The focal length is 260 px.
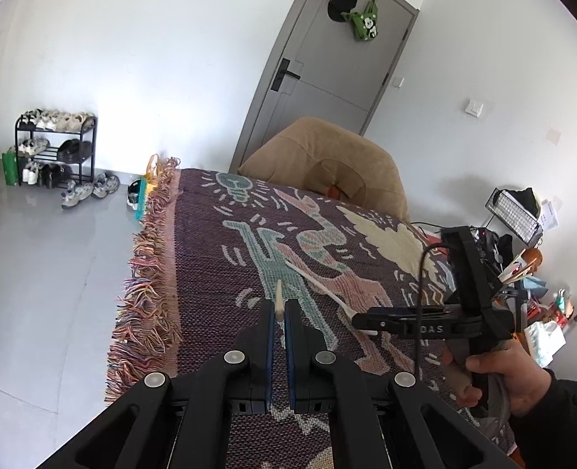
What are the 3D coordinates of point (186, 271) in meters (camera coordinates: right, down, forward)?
(-0.115, 0.041, 0.273)

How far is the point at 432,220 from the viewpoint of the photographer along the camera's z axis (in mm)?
1211

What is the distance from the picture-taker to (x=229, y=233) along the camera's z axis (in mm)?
364

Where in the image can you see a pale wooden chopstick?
[279,300]

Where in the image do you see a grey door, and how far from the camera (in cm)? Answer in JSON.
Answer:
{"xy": [330, 66], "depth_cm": 146.5}

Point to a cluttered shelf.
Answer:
(526, 276)

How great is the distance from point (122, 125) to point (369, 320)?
70.71 inches

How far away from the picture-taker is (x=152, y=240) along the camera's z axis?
27.7 centimetres

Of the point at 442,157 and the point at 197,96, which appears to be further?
the point at 197,96

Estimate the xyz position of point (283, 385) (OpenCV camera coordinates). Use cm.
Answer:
(-0.4, 13.8, 20.7)

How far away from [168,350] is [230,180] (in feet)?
1.242

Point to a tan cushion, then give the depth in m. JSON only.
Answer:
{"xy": [330, 166], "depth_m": 0.793}

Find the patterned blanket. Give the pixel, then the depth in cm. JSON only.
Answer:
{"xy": [213, 242], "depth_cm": 33.5}

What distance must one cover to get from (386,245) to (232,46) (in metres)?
1.474

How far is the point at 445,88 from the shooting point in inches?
44.40

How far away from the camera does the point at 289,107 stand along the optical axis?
5.241ft

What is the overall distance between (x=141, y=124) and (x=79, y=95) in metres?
0.535

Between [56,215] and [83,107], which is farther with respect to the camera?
[83,107]

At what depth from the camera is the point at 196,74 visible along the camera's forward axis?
1.292 metres

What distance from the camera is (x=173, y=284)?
0.250 m

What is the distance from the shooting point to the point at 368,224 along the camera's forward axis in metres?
0.599

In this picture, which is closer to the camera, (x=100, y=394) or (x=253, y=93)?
(x=100, y=394)

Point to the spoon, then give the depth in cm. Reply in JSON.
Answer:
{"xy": [322, 286], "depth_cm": 34.4}
